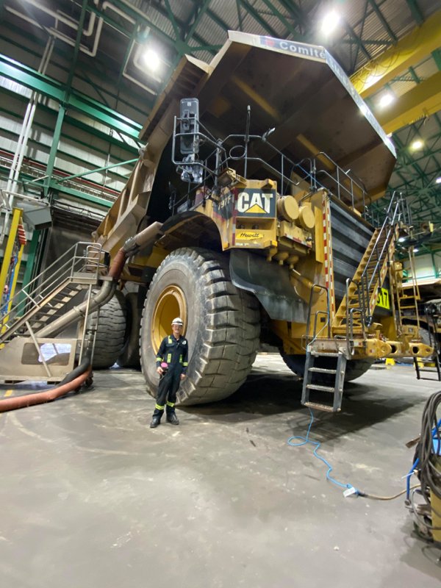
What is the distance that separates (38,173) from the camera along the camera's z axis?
12805mm

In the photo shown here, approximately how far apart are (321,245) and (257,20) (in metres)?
10.5

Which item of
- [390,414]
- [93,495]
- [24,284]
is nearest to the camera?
[93,495]

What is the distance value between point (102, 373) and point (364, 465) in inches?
214

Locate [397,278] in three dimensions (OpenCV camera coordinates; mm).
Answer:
(2894, -259, 4395)

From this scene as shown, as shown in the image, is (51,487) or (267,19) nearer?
(51,487)

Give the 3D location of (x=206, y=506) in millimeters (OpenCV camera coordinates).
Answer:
(-76, 1129, 1425)

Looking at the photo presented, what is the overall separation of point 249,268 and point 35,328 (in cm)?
497

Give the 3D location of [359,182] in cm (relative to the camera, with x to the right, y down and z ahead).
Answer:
(268, -215, 517)

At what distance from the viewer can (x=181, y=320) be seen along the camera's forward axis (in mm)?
3201

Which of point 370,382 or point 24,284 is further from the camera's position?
point 24,284

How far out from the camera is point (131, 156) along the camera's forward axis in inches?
636

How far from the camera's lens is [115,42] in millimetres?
12922

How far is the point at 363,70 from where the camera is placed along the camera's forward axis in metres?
7.84

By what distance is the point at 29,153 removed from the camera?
13062 millimetres

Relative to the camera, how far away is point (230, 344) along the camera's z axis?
9.55 ft

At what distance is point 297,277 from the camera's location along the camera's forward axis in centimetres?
338

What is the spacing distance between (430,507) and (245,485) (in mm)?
943

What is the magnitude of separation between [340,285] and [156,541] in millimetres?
3382

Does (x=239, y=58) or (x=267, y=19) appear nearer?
(x=239, y=58)

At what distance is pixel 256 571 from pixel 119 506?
0.76 m

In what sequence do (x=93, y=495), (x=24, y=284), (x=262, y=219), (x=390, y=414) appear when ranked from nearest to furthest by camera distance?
(x=93, y=495)
(x=262, y=219)
(x=390, y=414)
(x=24, y=284)

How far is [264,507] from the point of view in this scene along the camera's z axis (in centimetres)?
143
